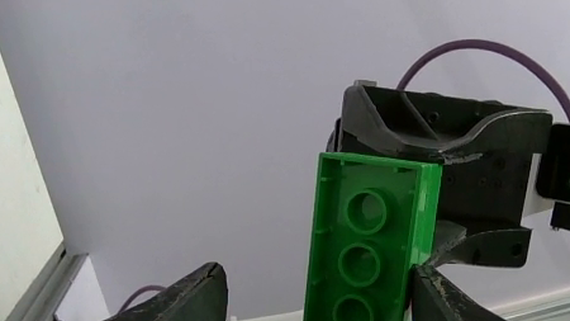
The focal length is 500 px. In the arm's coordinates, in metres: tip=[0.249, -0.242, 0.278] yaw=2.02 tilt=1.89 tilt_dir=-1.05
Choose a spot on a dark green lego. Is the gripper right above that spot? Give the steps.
Dark green lego: pixel (376, 203)
Spot straight below the gripper: (317, 273)
Error right in the image ≈ -0.009 m (measured parallel to the ground, though from here the point appears right of the landing spot)
Error up in the image ≈ -0.014 m (measured parallel to the ground, though from here the point appears above the landing spot)
Image right, in the arm's axes = (cos(yaw), sin(yaw)) = (cos(2.02), sin(2.02)) = (-0.434, 0.901)
Image up, in the arm's axes = (-sin(yaw), cos(yaw)) = (-0.901, -0.434)
Move = error right × image right + error up × image up = -0.009 × (-0.434, 0.901) + (-0.014) × (-0.901, -0.434) = (0.017, -0.002) m
Goal = tip + move = (0.249, -0.242) + (0.017, -0.002) = (0.266, -0.244) m
Length of the move = √(0.017² + (-0.002)²) = 0.017 m
Lined up (within 0.02 m)? 0.017 < 0.02, so yes
